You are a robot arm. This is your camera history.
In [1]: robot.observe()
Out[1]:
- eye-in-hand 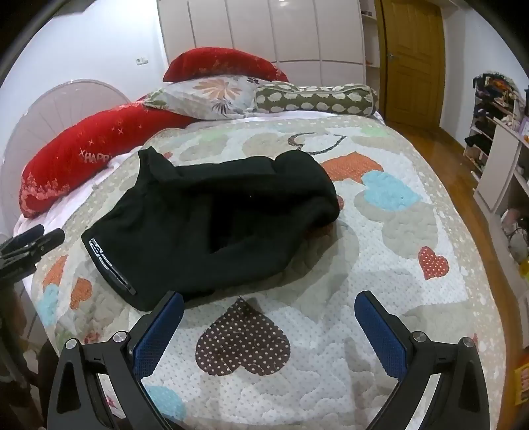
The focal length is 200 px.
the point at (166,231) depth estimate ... 24.8 centimeters
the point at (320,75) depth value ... 150.2 centimeters
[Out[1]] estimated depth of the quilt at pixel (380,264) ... 18.3 centimeters
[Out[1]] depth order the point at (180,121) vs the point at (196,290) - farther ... The point at (180,121)
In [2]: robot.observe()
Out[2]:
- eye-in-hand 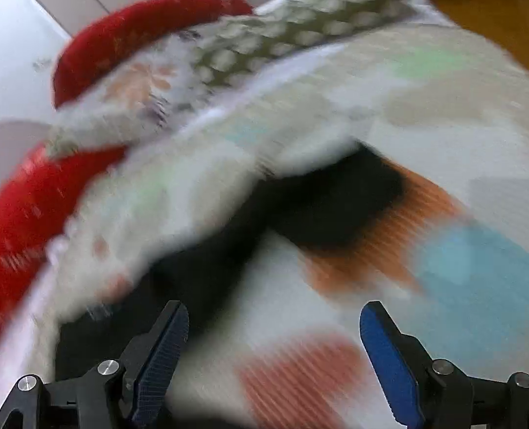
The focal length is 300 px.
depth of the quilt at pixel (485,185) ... 16.3 centimeters
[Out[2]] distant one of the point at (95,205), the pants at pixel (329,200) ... The point at (95,205)
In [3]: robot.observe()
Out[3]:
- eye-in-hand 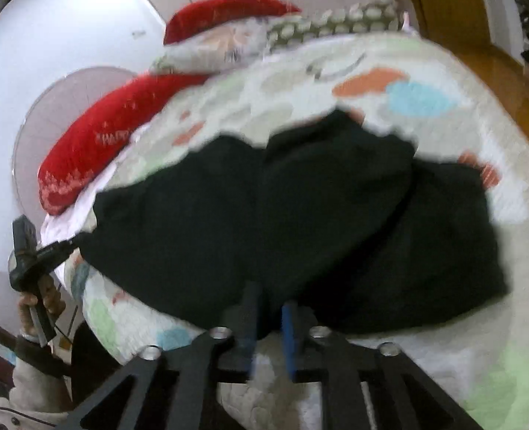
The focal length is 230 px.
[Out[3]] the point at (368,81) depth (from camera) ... 25.4 centimeters
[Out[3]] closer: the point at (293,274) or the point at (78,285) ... The point at (293,274)
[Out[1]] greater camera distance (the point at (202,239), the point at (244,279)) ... The point at (202,239)
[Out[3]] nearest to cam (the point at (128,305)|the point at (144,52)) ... The point at (128,305)
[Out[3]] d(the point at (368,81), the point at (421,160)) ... 18.6 centimeters
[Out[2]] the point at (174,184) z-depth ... 41.4 centimeters
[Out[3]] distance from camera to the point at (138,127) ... 72.0 centimeters
